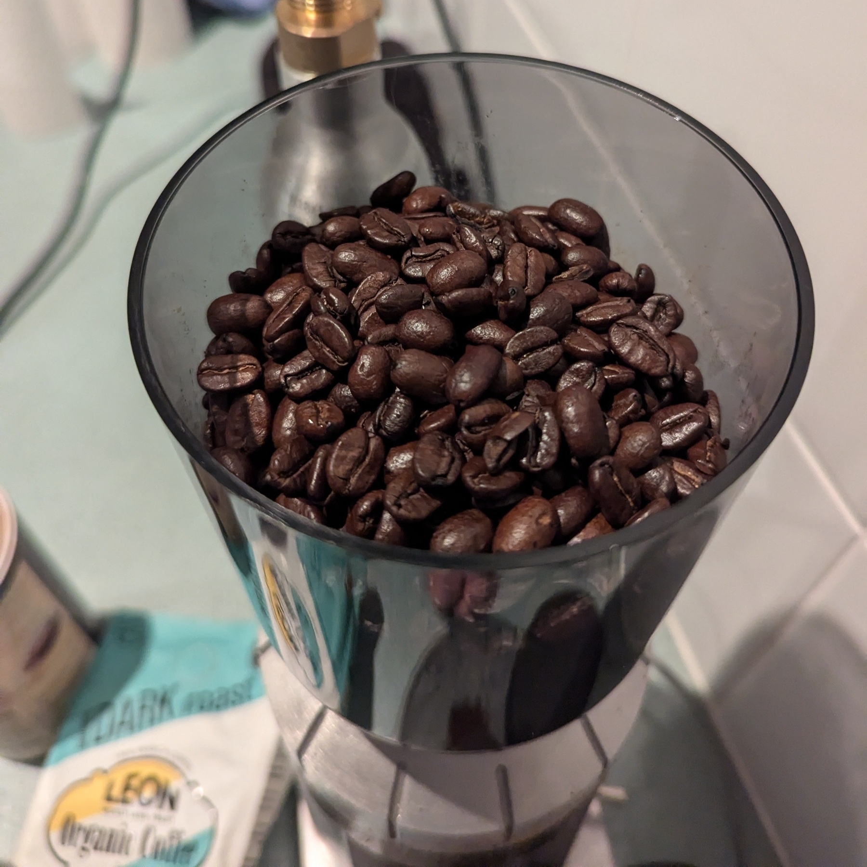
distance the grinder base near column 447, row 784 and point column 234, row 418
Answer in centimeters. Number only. 9.8
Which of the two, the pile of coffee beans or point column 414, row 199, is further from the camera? point column 414, row 199
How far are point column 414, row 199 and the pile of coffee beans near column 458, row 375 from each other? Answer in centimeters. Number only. 6.8
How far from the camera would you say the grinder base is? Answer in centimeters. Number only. 26.3
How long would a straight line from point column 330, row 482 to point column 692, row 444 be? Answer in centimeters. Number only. 7.3
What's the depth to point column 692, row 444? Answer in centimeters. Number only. 23.0
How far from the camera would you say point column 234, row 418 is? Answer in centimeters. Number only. 23.5
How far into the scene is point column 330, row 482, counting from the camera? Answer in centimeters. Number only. 21.6
